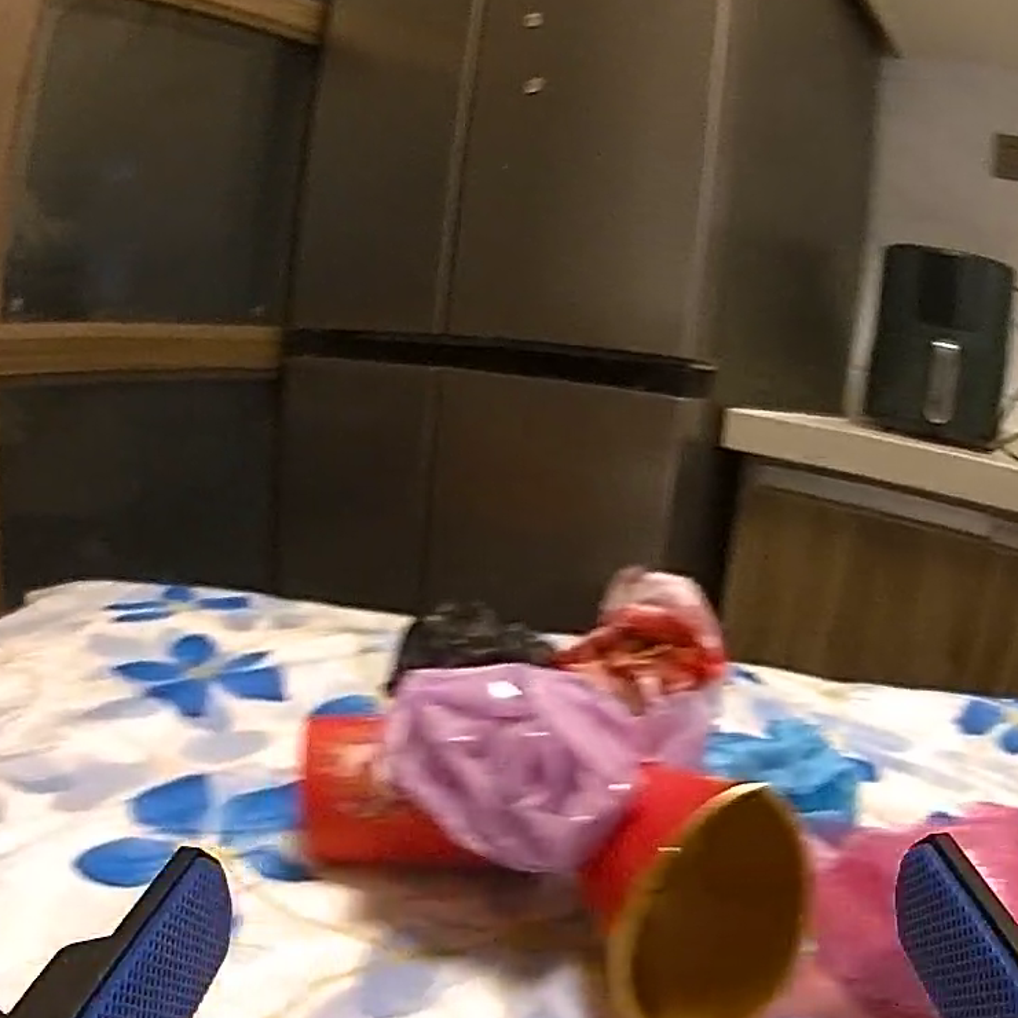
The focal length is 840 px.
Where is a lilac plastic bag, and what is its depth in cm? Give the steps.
Position in the image: (516, 757)
Edges: (387, 726), (630, 797)
Apparent span = sqrt((630 - 387)**2 + (797 - 726)**2) = 253 px
Actual span ~ 7.6 cm
Distance = focal length * actual span / apparent span = 840 * 7.6 / 253 = 25.2 cm
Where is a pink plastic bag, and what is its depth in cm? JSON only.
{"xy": [852, 900], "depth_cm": 20.9}
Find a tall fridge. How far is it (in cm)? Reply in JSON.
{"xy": [592, 149], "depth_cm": 88.2}
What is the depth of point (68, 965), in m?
0.078
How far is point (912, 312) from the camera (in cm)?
112.0
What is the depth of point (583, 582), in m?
1.020
